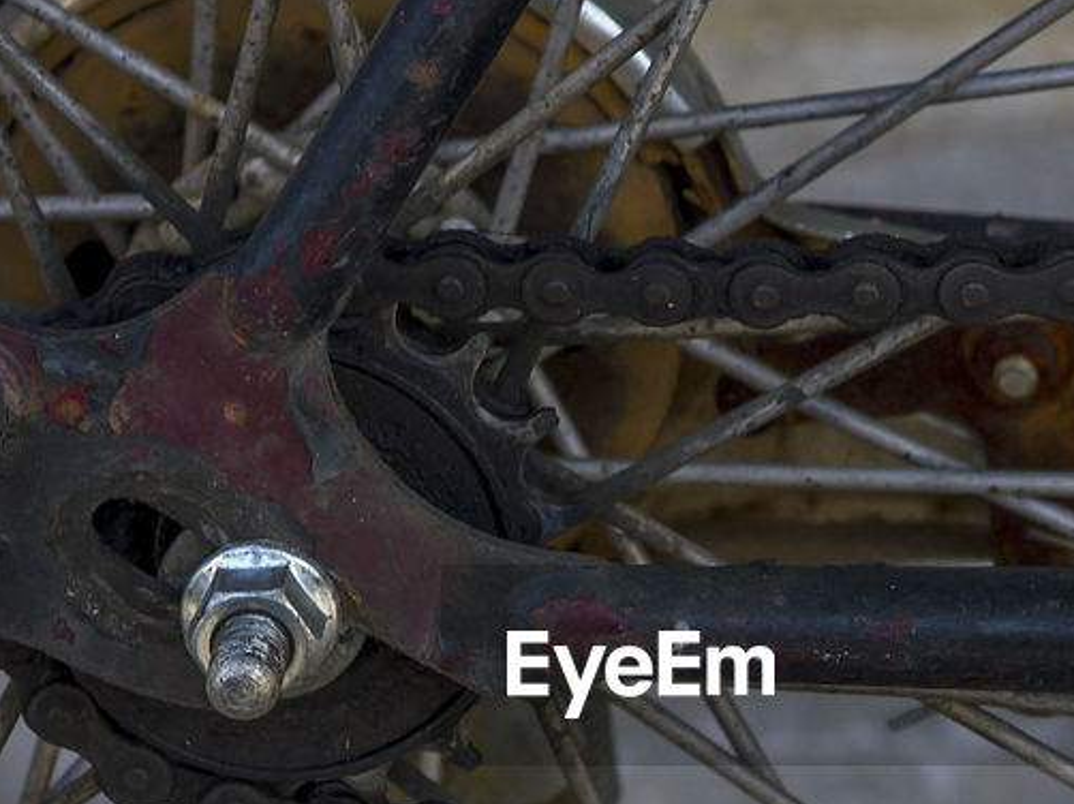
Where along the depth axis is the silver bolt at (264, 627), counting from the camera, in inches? That's 15.6in.
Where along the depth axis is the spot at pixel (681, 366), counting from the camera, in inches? That's 18.7in.
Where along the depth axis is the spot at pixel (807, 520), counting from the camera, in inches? That's 19.0in.
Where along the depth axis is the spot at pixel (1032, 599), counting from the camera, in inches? That's 15.9in.
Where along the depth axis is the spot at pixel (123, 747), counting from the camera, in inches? That's 16.8in.
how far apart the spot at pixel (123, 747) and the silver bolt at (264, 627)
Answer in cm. Approximately 3.6cm.
